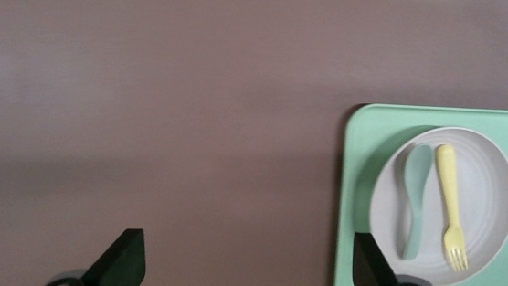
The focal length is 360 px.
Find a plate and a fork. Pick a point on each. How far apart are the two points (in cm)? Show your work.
Plate: at (486, 185), depth ≈ 43.6 cm
Fork: at (454, 241), depth ≈ 42.9 cm
Offset across the image ≈ 8.0 cm
Depth offset = 43.6 - 42.9 = 0.7 cm
Distance = √(offset across the image² + depth offset²) = √(8.0² + 0.7²) = 8.0 cm
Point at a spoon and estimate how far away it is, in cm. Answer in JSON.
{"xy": [419, 159], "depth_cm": 41.1}
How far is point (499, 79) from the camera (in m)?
0.449
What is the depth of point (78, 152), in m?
0.355
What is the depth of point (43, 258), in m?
0.356
